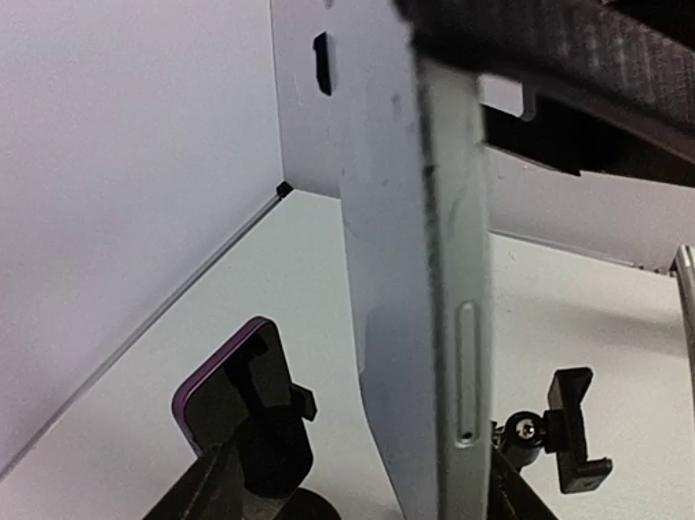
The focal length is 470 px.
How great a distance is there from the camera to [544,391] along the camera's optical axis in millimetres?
500

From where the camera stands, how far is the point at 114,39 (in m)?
0.45

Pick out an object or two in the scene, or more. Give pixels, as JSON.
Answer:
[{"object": "phone", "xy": [432, 263]}]

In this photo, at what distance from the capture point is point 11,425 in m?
0.43

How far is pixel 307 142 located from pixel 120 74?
1.357 ft

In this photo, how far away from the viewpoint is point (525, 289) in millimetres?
641

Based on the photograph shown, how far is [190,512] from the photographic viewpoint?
2.69 inches

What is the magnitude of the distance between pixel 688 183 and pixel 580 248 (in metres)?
0.72

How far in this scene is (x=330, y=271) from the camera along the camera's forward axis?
686mm

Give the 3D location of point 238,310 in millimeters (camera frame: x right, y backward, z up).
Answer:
(-148, -627, -69)

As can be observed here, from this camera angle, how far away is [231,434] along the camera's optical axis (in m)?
0.22

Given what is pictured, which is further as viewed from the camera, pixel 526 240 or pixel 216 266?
pixel 526 240

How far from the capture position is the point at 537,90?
42mm

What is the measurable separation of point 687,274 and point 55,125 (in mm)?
893

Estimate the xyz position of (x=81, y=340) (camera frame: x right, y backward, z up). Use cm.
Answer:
(-33.5, -52.3, -10.7)

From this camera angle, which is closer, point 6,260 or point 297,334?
point 6,260

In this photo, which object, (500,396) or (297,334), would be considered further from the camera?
(297,334)

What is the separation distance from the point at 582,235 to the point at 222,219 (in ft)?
1.98
